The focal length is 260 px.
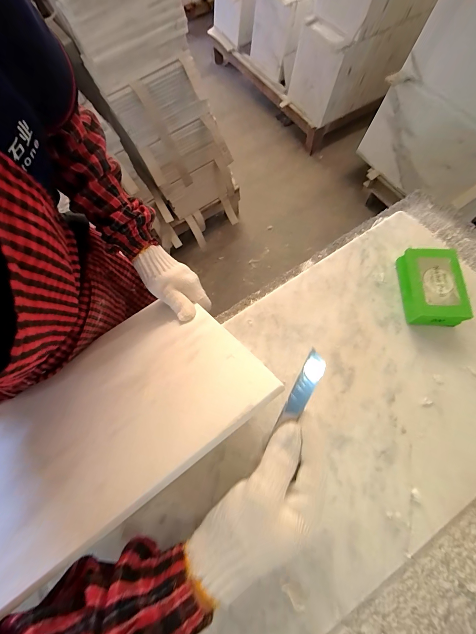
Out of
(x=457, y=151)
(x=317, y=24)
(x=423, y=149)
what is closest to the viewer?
(x=457, y=151)

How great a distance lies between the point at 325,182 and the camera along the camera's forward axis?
1.455 m

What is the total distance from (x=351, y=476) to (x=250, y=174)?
4.962 ft

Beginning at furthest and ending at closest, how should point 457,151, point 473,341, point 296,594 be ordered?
point 457,151, point 473,341, point 296,594

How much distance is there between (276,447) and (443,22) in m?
1.335

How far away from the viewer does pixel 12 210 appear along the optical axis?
0.177 metres

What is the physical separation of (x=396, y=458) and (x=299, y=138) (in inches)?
67.75

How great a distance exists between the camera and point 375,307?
34.1cm

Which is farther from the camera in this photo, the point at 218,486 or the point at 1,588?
the point at 218,486

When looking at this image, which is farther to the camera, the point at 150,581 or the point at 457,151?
the point at 457,151

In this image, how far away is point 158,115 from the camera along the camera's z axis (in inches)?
34.60

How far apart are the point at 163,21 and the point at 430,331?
1.096m

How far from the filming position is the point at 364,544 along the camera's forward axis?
252mm

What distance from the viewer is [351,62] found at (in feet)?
3.705

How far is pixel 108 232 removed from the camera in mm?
345

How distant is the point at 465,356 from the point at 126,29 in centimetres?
113.8

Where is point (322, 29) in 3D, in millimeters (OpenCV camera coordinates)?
(362, -1230, 1140)

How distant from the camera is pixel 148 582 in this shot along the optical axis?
186 millimetres

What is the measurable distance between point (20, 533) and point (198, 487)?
0.497 ft

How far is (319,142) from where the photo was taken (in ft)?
4.796

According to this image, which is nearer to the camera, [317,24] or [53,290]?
[53,290]

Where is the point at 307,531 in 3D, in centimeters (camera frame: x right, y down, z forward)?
(5.0, 15.6, 19.0)

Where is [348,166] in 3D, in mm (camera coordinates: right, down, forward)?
(604, -825, 1452)
